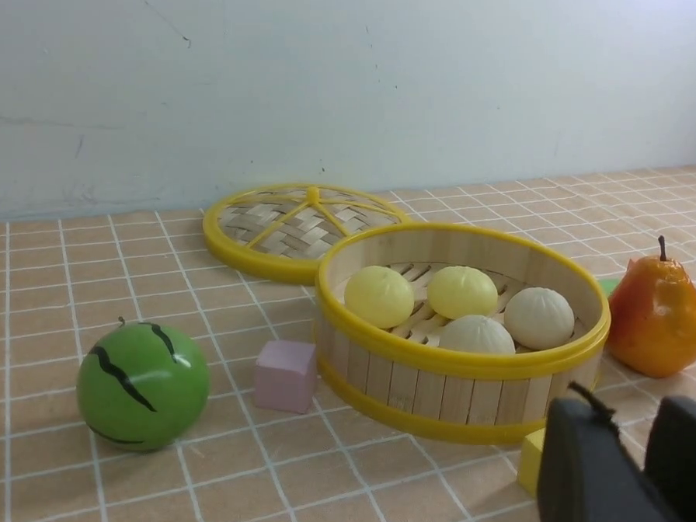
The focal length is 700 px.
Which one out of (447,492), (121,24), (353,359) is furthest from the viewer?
(121,24)

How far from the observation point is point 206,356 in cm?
53.5

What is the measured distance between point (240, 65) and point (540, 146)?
43.9 centimetres

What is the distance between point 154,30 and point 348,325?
0.40m

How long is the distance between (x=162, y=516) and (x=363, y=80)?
0.56 meters

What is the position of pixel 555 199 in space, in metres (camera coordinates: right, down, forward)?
(0.274, -0.081, 0.927)

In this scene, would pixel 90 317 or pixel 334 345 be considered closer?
pixel 334 345

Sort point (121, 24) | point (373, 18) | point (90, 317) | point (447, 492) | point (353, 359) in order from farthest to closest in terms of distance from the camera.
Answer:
point (373, 18) > point (121, 24) > point (90, 317) > point (353, 359) > point (447, 492)

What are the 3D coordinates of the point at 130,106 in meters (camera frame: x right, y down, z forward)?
(-0.223, -0.159, 0.726)

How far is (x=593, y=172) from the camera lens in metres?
1.03

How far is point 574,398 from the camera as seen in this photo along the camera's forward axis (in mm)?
471

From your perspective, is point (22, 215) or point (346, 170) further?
point (346, 170)

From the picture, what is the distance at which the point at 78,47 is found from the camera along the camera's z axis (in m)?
0.68

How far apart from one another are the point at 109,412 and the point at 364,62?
534 millimetres

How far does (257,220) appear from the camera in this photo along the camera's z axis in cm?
71.2

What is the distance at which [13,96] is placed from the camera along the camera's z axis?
68.1 centimetres

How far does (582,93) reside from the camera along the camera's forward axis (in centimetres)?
95.5

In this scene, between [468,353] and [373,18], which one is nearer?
[468,353]

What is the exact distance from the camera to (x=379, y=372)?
0.47 meters

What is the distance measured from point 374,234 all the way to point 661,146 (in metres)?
0.65

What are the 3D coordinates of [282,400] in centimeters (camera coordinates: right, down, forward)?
(-4.5, 9.6, 48.0)

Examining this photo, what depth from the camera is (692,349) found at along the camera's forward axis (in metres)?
0.53

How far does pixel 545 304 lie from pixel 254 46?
1.401ft
